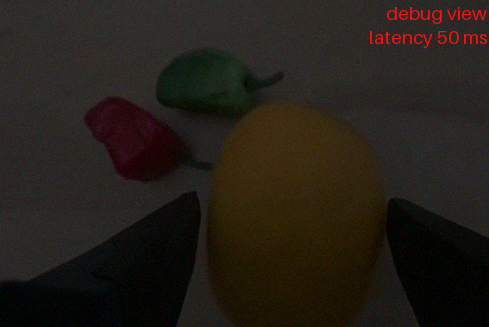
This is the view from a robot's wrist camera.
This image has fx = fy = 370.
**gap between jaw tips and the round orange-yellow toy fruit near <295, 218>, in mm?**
16 mm

